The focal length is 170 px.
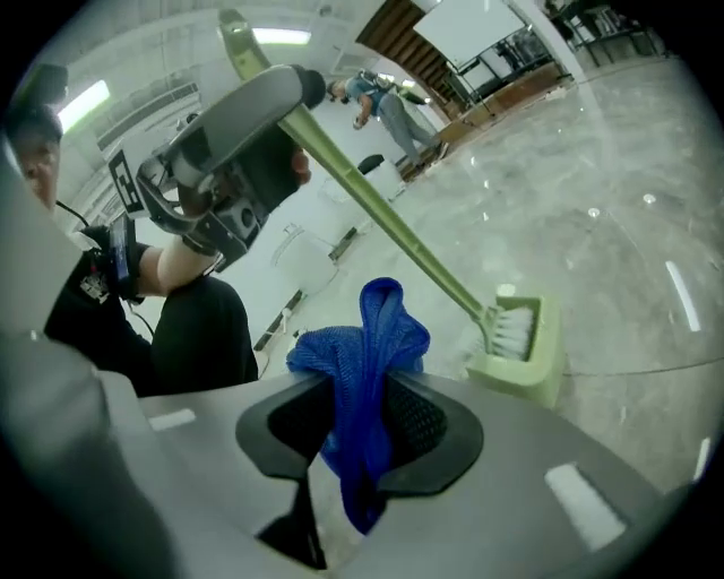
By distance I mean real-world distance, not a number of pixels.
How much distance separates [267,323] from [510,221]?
73.66 inches

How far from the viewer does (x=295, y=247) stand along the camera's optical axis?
1175 millimetres

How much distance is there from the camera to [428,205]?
0.857m

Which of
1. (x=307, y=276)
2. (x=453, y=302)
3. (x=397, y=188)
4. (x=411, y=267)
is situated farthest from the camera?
(x=397, y=188)

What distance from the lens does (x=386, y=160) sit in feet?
6.547

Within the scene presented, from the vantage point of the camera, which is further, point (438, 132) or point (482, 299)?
point (438, 132)

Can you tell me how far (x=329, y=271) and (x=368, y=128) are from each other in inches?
149.49

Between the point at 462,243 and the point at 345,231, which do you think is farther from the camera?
the point at 345,231

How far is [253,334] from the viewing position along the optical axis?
1463 mm

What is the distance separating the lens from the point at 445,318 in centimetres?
29.9

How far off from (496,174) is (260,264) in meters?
1.929

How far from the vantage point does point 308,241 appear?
4.025 feet

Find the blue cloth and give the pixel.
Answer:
(360, 363)

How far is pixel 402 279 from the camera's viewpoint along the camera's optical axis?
52.3cm

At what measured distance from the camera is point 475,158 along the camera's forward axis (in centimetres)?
80.3

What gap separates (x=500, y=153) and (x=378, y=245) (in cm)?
84.5

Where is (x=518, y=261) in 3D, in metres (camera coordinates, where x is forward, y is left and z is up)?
(0.242, -0.282, 0.035)

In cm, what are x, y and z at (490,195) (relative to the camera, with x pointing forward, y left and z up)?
(44.7, -42.2, 28.3)
